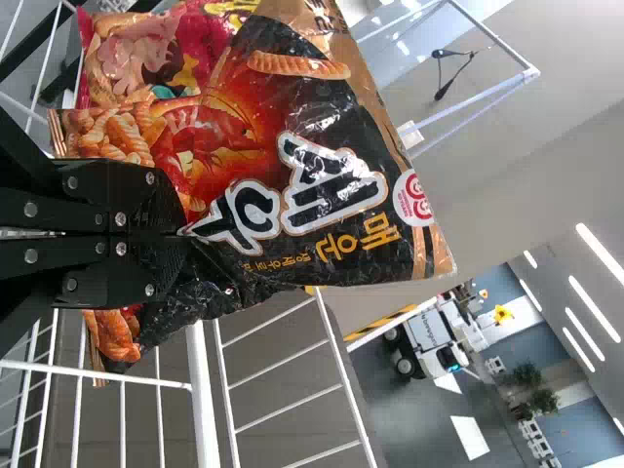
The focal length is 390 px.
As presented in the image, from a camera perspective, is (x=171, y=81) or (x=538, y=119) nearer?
(x=171, y=81)

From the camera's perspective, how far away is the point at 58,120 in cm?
23.0

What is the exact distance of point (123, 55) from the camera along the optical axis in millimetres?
292

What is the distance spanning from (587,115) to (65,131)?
1.429 m

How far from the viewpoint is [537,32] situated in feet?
4.679

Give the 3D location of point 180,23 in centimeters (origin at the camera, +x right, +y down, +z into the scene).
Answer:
(-9.9, -15.3, 27.9)

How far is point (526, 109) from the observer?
1307 millimetres

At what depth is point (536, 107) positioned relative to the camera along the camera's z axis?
1290mm

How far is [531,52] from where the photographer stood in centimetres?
139.7

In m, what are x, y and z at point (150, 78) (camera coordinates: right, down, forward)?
(-0.130, -0.121, 0.300)

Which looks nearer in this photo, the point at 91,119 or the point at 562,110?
the point at 91,119

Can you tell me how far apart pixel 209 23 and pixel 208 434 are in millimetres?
278

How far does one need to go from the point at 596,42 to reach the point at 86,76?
1.589 meters

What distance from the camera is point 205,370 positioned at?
251 millimetres

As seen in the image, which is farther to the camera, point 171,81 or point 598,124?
point 598,124

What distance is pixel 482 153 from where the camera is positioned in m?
1.321

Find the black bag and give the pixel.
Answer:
(263,145)
